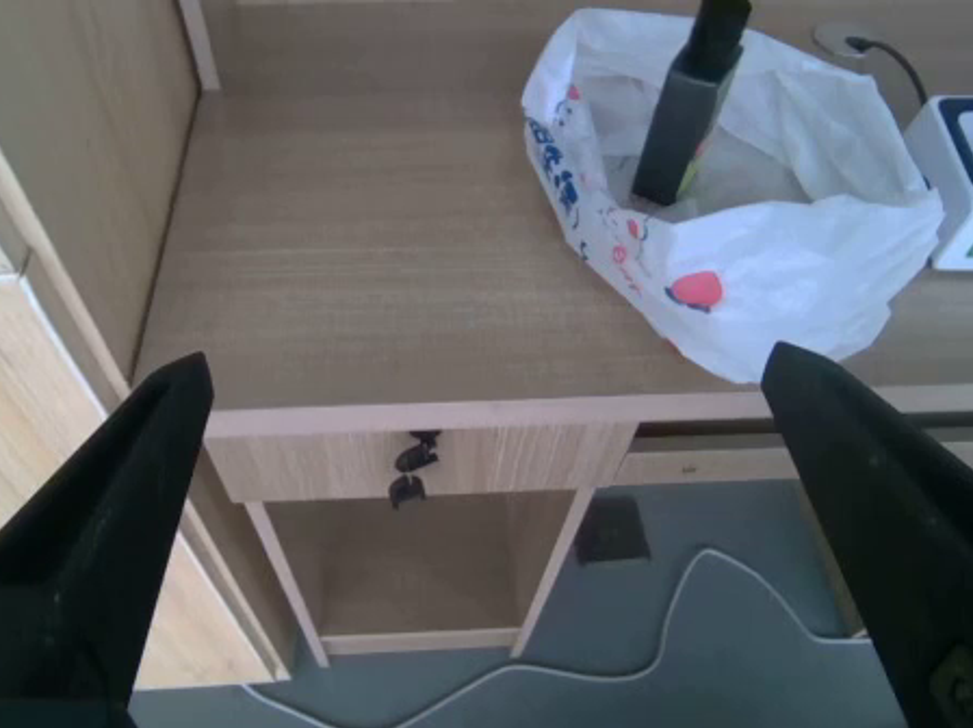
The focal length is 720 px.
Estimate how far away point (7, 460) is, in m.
0.460
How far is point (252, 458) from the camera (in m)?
0.488
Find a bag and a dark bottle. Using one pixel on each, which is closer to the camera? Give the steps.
Bag: pixel (792, 241), depth ≈ 37.1 cm
Dark bottle: pixel (705, 63), depth ≈ 46.1 cm
Depths: 37.1 < 46.1
Closer: bag
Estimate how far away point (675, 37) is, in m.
0.542
